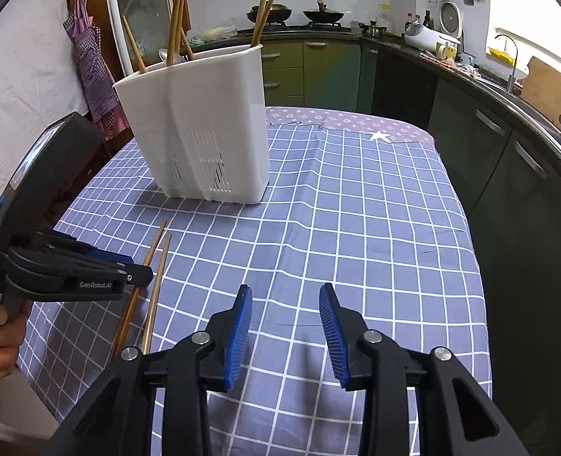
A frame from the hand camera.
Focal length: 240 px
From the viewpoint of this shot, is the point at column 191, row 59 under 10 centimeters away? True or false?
false
